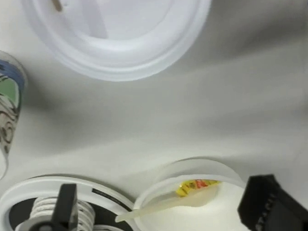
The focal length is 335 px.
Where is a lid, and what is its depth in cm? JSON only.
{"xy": [126, 13], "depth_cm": 17.9}
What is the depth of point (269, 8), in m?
0.272
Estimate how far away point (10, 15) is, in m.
0.303
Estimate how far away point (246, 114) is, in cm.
34.9
